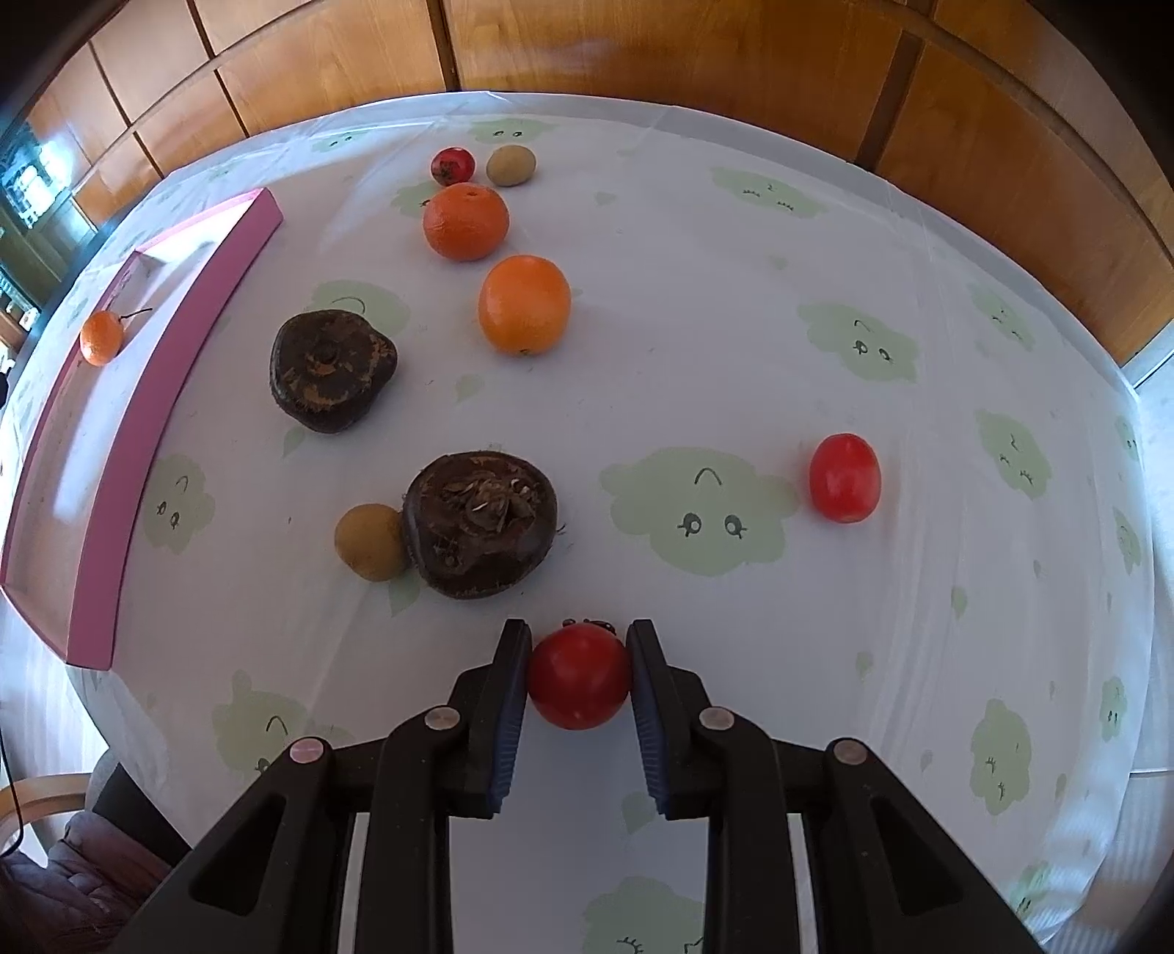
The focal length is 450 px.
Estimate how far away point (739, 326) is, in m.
0.168
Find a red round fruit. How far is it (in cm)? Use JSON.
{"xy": [454, 164], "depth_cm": 19.2}
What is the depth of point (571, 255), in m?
0.183
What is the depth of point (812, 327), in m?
0.168
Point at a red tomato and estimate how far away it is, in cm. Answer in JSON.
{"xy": [580, 677], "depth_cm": 10.3}
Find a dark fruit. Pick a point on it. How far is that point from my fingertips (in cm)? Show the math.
Where the fingertips would meet: pixel (581, 636), depth ≈ 12.9 cm
Dark fruit: pixel (478, 511), depth ≈ 12.2 cm
Ahead = object depth - fingertip depth = 12.2 - 12.9 = -0.7 cm
Right of the fingertips ≈ -2.8 cm
Down from the fingertips ≈ -3.7 cm
Distance = sqrt(ahead^2 + right^2 + down^2) = sqrt((-0.7)^2 + (-2.8)^2 + (-3.7)^2) = 4.7 cm
